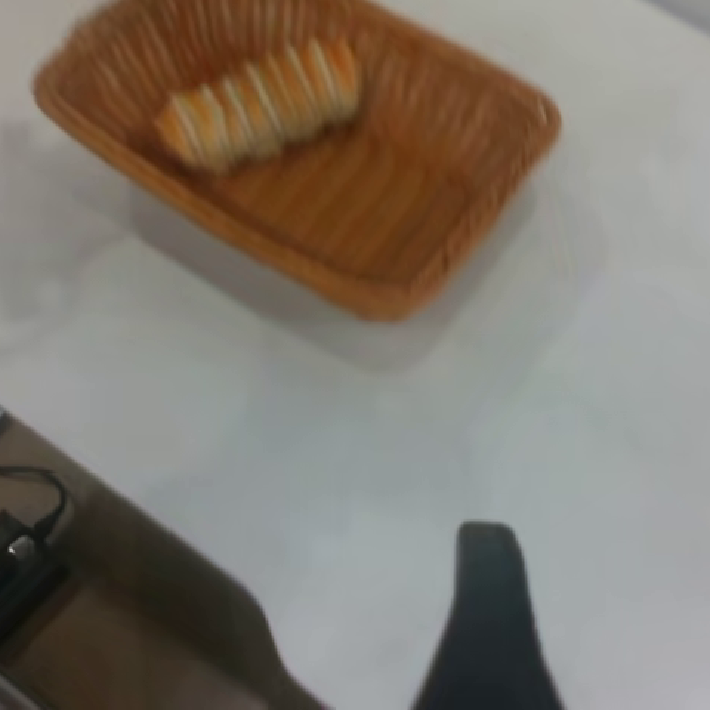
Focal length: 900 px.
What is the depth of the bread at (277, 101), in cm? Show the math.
True size ≈ 14.2 cm
Opposite edges: (167, 149), (357, 67)
Apparent size = sqrt((357 - 167)^2 + (149 - 67)^2) = 207 px
Depth = focal length * true size / apparent size = 900 * 14.2 / 207 = 61.7 cm
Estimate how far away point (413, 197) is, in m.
0.627
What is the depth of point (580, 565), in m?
0.533
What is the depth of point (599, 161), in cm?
66.1
